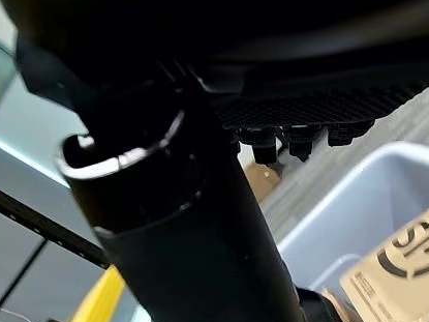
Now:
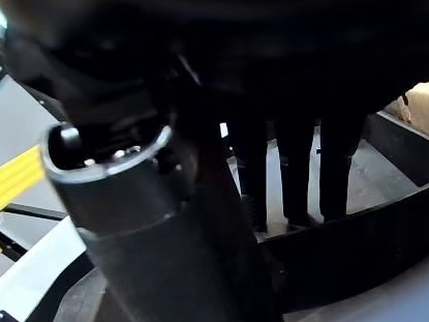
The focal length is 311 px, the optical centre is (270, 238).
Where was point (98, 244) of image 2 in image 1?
on the gripper
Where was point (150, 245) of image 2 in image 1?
on the gripper
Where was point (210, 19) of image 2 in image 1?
on the gripper
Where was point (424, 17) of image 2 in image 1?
on the gripper
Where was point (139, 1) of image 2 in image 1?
on the gripper
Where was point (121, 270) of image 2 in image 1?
on the gripper
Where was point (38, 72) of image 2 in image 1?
on the gripper
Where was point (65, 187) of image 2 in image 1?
on the gripper
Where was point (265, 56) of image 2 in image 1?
on the gripper
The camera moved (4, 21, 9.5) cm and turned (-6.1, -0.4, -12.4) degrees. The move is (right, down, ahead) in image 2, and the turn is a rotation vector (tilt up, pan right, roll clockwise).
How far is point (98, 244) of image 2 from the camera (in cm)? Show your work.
Same point in image 1: it moves with the camera, so can't triangulate
Depth by eye ≈ 6.2 cm
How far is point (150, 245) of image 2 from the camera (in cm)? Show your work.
Same point in image 1: it moves with the camera, so can't triangulate
Depth by eye ≈ 6.2 cm
